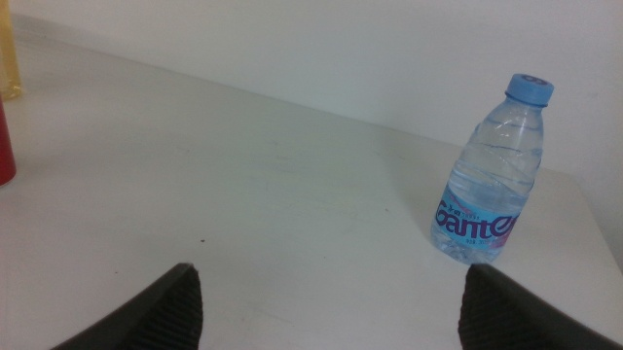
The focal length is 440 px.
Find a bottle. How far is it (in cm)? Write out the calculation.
Pixel: (496, 165)
Edges: (458, 259), (534, 77)
Apparent size = √((534 − 458)² + (259 − 77)²) = 197 px
Actual size ≈ 16.4 cm
Distance = focal length × actual size ÷ apparent size = 440 × 16.4 ÷ 197 = 36.6 cm
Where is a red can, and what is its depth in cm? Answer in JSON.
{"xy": [7, 160], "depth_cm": 38.4}
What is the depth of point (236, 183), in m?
0.45
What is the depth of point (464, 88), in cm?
58.5
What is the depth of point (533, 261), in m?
0.42
